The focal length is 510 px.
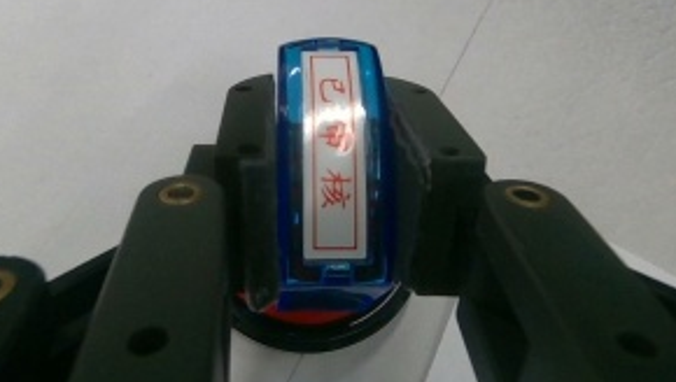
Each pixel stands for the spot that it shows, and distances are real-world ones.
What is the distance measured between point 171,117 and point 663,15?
8.13 inches

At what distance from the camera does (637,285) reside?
2.59 inches

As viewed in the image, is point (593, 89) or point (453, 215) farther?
point (593, 89)

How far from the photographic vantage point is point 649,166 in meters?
0.190

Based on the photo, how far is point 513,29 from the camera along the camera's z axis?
0.204 metres

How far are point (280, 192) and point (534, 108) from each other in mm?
129

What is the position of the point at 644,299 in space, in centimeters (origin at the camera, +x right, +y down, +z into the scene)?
(3.6, 1.3, 6.4)

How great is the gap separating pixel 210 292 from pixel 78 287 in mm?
25

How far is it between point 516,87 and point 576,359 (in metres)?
0.153

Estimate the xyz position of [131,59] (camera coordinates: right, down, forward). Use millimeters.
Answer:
(-72, -46, 168)

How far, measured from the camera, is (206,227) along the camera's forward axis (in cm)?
7.1

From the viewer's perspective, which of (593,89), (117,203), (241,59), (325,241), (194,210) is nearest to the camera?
(194,210)

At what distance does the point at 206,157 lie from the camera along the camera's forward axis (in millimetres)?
93

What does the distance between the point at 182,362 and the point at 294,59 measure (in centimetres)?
7.0

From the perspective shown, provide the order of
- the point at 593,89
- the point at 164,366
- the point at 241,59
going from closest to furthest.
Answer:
the point at 164,366, the point at 241,59, the point at 593,89

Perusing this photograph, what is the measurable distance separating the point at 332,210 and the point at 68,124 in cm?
10.6

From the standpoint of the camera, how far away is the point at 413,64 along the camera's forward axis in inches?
7.42

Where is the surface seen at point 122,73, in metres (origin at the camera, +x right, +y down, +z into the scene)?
(-0.074, -0.040, 0.165)

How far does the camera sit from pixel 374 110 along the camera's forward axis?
0.101 m

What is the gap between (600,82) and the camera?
0.660 ft

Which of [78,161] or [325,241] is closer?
[325,241]

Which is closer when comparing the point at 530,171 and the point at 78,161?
the point at 78,161

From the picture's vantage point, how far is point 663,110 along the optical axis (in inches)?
7.92
